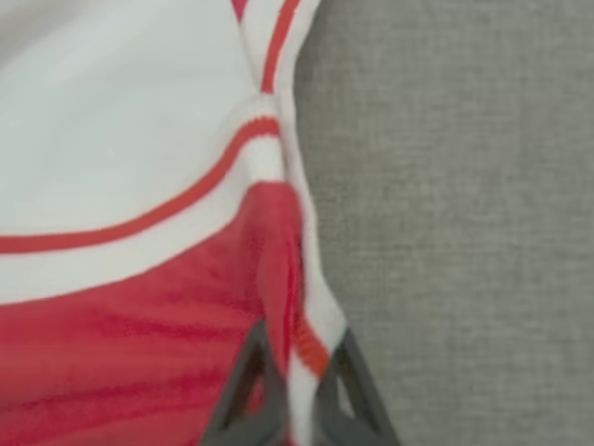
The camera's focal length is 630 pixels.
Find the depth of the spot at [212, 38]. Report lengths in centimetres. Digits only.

16.3

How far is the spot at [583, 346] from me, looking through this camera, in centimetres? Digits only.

14.1

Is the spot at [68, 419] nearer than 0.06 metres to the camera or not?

No

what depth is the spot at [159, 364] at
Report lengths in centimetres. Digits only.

13.7

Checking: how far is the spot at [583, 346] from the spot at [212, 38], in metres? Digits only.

0.117

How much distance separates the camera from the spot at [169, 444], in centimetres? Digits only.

13.2

